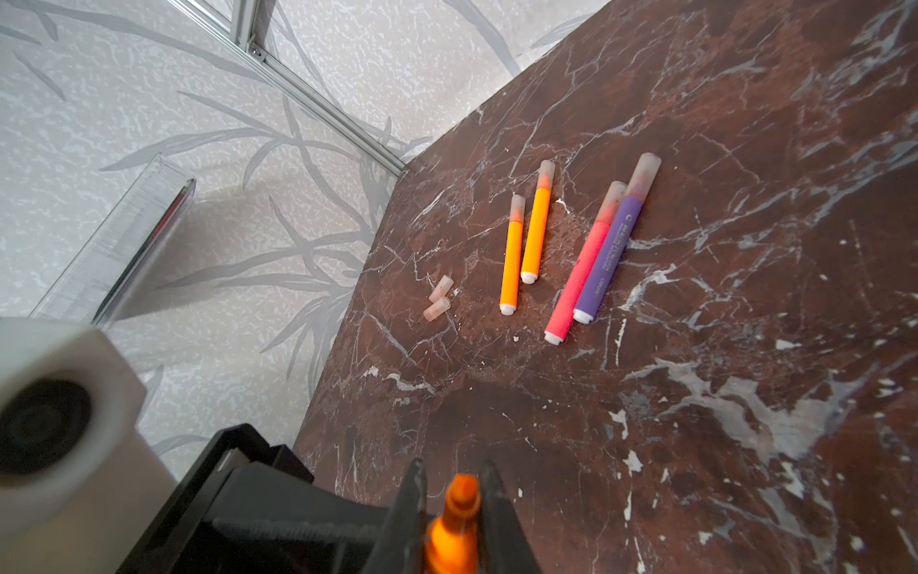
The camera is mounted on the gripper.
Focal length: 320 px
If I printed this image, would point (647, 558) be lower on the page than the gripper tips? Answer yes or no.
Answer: Yes.
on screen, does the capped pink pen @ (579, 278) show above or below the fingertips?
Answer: Above.
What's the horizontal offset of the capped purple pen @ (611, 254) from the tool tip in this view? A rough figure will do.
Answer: Right: 13 cm.
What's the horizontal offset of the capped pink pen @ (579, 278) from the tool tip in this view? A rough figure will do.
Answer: Right: 11 cm.
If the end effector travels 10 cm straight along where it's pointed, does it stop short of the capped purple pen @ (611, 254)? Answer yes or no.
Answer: Yes.
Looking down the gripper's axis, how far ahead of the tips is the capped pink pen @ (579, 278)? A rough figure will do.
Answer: Around 17 cm.
